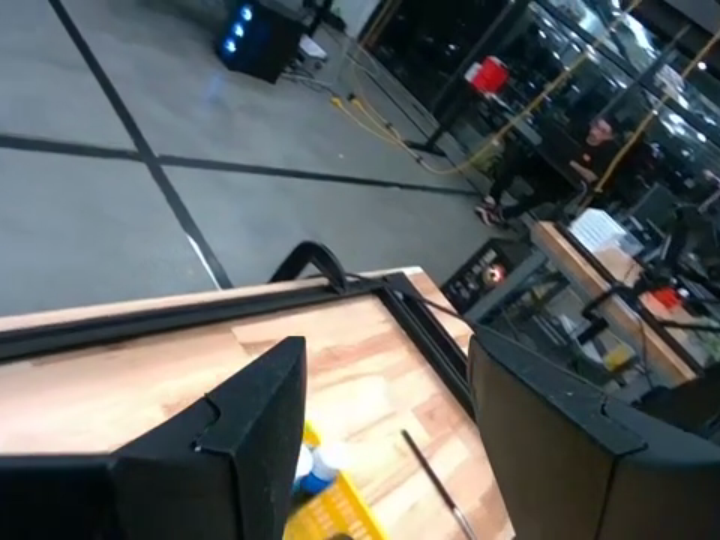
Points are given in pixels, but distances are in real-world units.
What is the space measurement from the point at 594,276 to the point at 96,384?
178.8 cm

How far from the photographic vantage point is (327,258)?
2.253 ft

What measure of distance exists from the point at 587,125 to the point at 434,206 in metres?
1.55

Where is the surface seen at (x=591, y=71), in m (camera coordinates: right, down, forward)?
(2.054, -1.762, 4.326)

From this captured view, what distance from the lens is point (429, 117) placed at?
5429mm

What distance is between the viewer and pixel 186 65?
3110 millimetres

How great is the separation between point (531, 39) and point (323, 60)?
1.98m

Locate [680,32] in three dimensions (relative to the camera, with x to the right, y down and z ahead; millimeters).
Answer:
(2681, -1990, 4088)

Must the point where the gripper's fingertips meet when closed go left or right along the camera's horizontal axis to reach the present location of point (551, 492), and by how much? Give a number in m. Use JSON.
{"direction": "right", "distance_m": 0.021}

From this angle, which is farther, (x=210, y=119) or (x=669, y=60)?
(x=669, y=60)

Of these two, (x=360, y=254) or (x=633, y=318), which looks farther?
(x=360, y=254)

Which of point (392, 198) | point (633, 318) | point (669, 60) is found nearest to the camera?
point (633, 318)

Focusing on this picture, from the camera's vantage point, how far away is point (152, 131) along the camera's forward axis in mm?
2347

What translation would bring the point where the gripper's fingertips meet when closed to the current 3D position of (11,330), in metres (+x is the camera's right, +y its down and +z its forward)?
(-0.288, 0.029, 0.271)

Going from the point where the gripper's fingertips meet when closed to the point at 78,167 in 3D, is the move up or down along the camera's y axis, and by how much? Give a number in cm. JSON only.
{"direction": "up", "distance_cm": 42.1}

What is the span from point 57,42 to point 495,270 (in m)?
2.52

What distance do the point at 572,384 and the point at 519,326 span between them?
2828 millimetres

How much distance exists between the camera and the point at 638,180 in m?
4.09

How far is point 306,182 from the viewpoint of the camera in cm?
297.3

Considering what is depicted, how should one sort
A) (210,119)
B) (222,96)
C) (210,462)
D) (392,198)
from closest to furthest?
1. (210,462)
2. (210,119)
3. (222,96)
4. (392,198)

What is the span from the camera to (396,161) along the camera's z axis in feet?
14.16

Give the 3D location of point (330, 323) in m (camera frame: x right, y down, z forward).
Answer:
(-0.040, 0.073, 0.663)

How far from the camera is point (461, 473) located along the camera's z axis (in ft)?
1.99

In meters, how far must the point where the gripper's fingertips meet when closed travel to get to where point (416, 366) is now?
0.62

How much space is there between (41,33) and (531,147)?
364.8cm

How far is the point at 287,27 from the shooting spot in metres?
3.44

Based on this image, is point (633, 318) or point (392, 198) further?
point (392, 198)
